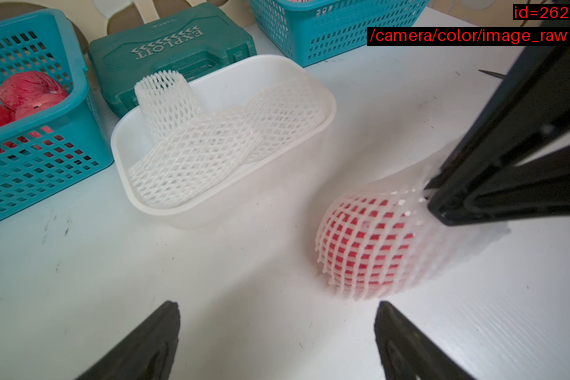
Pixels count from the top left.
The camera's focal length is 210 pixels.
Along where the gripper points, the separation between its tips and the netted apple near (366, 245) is 0.06 m.
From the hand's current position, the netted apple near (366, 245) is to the right.
